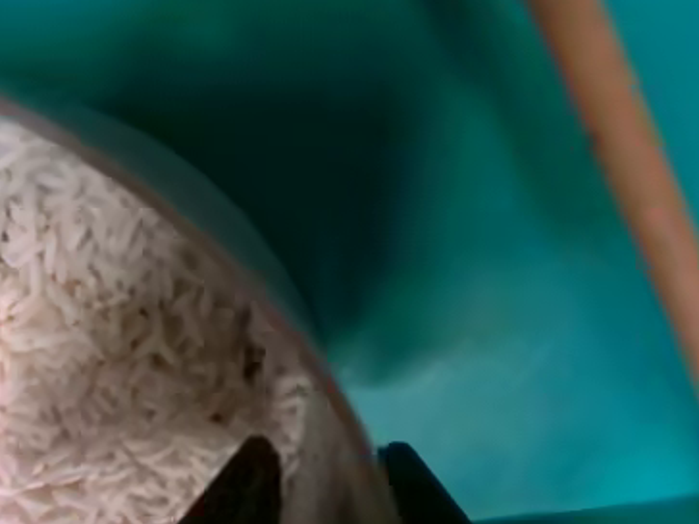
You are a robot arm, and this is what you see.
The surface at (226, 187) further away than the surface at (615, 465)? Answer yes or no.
no
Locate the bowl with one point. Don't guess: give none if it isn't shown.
(176, 218)
